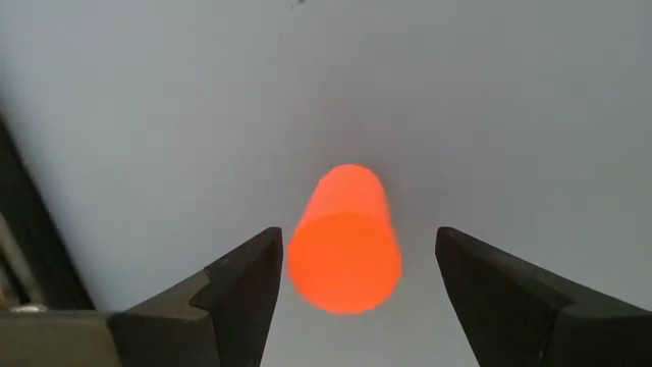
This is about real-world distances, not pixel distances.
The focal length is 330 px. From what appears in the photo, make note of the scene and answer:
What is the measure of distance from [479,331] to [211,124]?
12.1cm

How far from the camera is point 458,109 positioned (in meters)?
0.13

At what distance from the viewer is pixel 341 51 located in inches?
5.02

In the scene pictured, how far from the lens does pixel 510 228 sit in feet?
0.46

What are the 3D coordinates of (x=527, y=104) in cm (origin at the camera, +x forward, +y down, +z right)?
(12.6, -3.2, 7.7)

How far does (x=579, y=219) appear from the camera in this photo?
0.444 feet

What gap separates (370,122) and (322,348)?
0.364 feet

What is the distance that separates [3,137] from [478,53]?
0.671 ft

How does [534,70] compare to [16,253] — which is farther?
[16,253]

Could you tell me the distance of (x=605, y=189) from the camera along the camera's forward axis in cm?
13.1

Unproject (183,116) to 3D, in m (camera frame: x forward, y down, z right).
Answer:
(0.139, -0.029, -0.061)

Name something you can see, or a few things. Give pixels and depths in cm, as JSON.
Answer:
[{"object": "orange-red round block", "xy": [345, 250], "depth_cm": 8.0}]

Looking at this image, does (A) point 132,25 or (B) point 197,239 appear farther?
(B) point 197,239

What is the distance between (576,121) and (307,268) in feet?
0.39

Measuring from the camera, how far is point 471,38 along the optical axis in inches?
4.82

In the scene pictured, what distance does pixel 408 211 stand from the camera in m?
0.14

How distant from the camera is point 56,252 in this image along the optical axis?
156 mm
